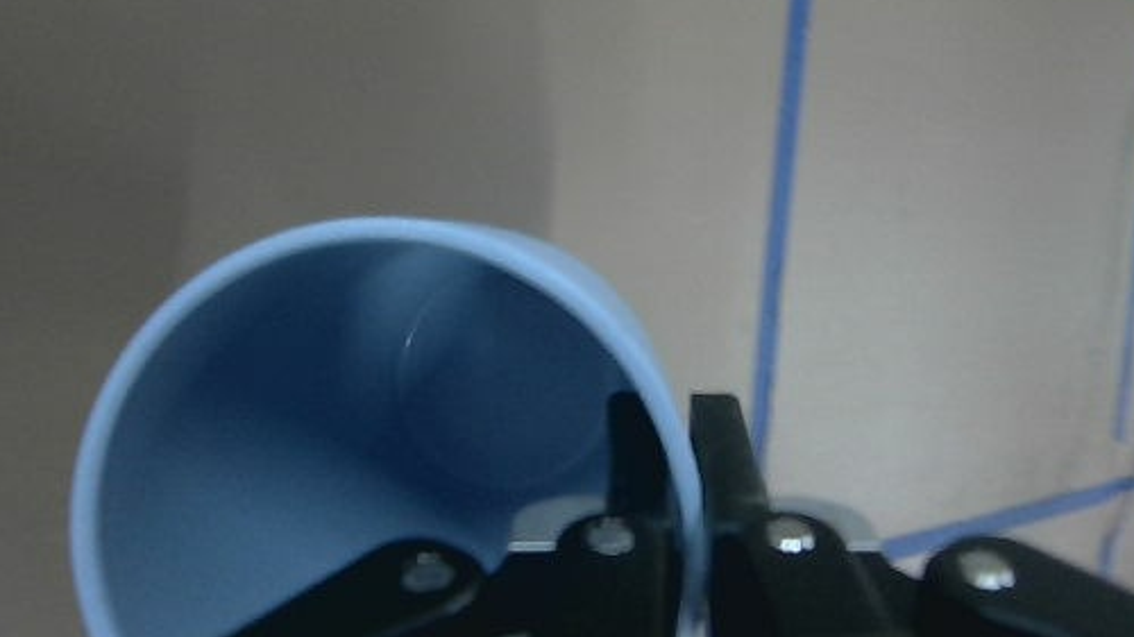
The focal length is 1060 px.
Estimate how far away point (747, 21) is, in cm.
33.1
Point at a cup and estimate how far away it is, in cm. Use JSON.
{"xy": [361, 384], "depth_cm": 21.7}
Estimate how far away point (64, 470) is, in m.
0.230
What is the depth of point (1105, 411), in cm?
49.5
